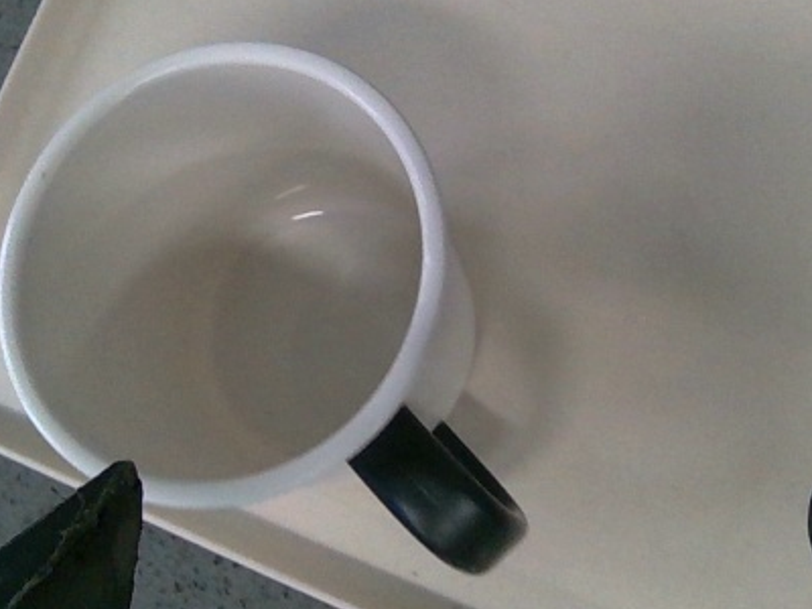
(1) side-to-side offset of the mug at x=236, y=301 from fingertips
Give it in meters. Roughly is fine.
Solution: It's 0.06 m to the left.
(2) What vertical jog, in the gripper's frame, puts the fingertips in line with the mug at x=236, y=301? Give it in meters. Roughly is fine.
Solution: You'd move 0.05 m down.
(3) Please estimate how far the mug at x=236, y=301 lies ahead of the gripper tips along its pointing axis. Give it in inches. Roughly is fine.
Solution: 5 in.
